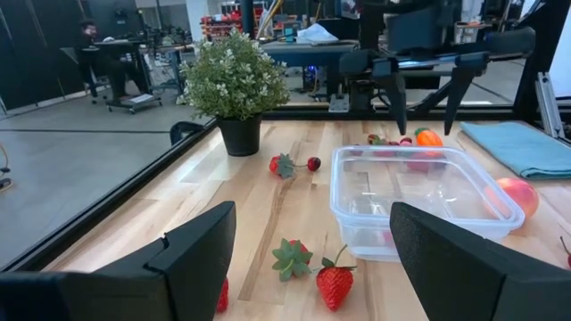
Q1. Give the horizontal offset in the image from the fingertips to the potted plant.
A) right by 9.5 centimeters
B) left by 9.5 centimeters
A1. B

Q2. In the approach direction, what's the distance between the fingertips and the small red fruit at pixel [314, 161]?
A) 22.0 centimeters
B) 35.3 centimeters
C) 56.7 centimeters
D) 13.7 centimeters
A2. B

Q3. Q: Based on the wrist camera image, which vertical direction must the end effector shift to point directly at the strawberry at pixel [334, 279]?
A) up
B) down
A3. B

Q4. Please report the left/right offset of the strawberry at pixel [334, 279] from the gripper.
A) right by 3.0 centimeters
B) left by 3.0 centimeters
A4. A

